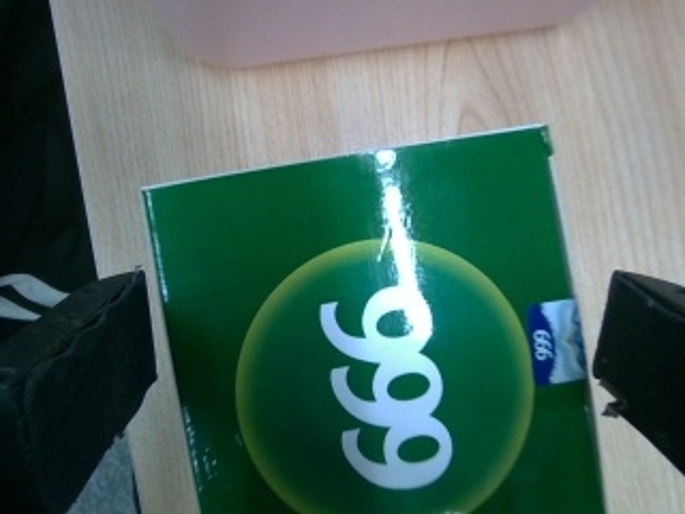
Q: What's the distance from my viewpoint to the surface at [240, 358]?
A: roughly 8.3 cm
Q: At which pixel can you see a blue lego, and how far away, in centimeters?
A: No blue lego in view, so I can't say.
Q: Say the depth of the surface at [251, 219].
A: roughly 8.4 cm
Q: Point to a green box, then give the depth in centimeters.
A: [371, 343], 8.4 cm
